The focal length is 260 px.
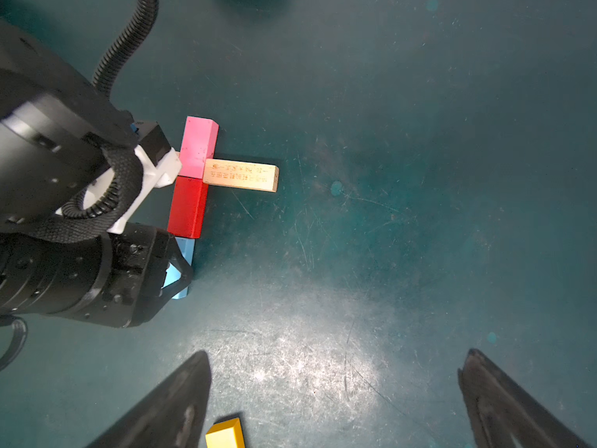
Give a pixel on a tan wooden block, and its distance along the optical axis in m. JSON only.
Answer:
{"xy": [241, 175], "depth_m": 0.287}

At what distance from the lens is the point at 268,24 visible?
1.021ft

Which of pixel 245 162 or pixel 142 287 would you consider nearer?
pixel 142 287

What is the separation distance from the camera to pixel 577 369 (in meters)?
0.235

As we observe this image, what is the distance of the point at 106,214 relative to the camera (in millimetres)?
162

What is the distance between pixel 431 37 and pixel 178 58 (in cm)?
29.4

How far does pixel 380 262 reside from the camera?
0.272 m

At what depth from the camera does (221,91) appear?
31.4 cm

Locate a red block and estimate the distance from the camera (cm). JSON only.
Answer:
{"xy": [188, 207], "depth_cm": 29.7}

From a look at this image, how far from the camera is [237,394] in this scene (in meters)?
0.288

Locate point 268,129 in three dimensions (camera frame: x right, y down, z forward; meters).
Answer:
(-0.032, -0.100, 0.302)

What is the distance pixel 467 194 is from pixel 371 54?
0.181 metres

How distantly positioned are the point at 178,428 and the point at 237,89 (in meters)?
0.303

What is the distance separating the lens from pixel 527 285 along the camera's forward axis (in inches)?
9.72

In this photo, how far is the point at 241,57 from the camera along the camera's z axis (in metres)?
0.313

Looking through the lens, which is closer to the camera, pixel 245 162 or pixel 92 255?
pixel 92 255

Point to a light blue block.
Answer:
(185, 248)

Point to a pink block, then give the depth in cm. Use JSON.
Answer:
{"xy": [198, 146], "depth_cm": 29.7}

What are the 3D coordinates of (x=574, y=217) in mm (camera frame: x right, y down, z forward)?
(288, -6, 243)

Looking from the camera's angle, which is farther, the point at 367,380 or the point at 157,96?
the point at 157,96

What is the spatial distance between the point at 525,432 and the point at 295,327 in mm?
236
